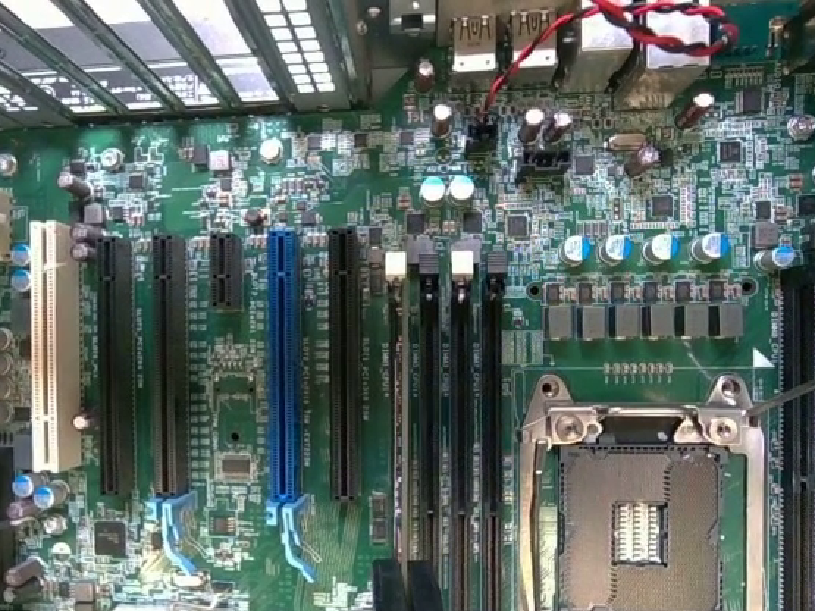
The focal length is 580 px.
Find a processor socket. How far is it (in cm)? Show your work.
Pixel: (638, 516)
Endpoints: (517, 533), (767, 533)
Apparent size = 767 - 517 = 250 px
True size ≈ 7.9 cm
Distance = focal length * true size / apparent size = 580 * 7.9 / 250 = 18.3 cm
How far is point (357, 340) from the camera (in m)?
0.193
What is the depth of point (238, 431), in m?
0.204
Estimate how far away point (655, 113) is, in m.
0.186
